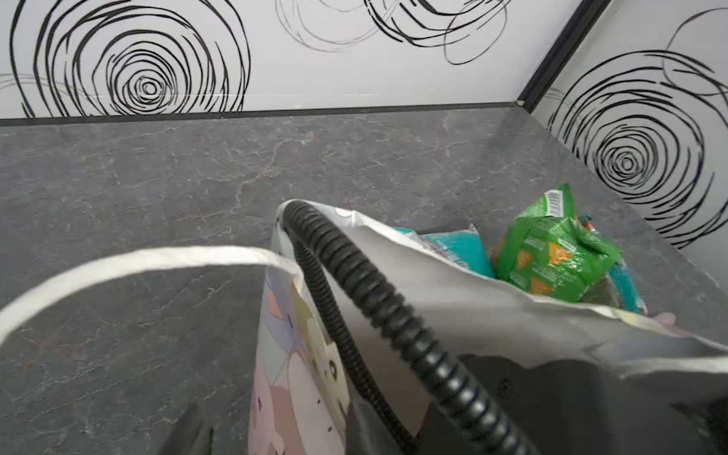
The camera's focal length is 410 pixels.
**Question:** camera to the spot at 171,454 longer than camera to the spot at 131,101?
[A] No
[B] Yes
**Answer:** A

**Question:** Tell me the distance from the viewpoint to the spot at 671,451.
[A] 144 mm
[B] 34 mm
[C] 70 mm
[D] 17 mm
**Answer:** A

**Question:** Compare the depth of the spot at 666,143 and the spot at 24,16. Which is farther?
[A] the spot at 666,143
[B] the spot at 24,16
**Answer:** A

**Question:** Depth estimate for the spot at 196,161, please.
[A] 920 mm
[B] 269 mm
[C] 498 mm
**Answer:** C

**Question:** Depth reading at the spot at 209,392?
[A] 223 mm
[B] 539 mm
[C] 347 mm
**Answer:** C

